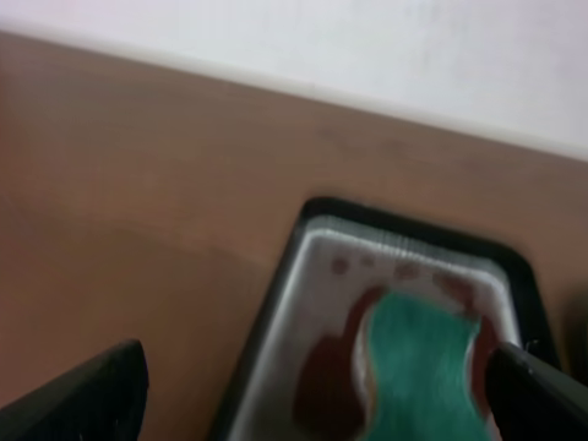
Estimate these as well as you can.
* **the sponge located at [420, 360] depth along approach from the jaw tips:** 12.1 cm
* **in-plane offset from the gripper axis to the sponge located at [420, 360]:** right: 6.7 cm / down: 12.2 cm
